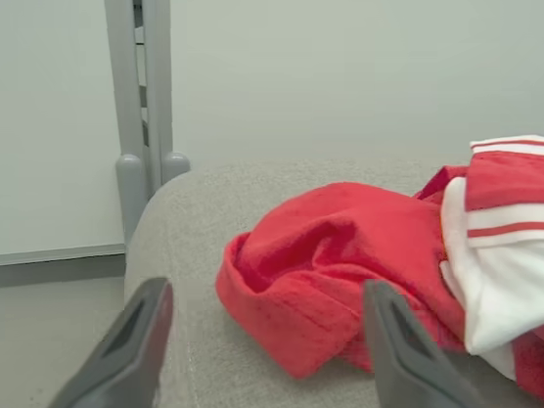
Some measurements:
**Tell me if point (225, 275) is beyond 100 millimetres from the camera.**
Yes.

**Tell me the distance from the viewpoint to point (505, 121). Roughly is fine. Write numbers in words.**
Eight hundred ninety-nine millimetres.

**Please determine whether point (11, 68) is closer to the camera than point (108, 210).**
Yes.

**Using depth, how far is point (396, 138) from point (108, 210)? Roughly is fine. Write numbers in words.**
Four hundred ninety-seven millimetres.

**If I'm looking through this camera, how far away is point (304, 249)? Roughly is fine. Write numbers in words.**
Two hundred thirty-six millimetres.

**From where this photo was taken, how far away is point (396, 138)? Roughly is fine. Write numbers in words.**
Eight hundred forty-three millimetres.

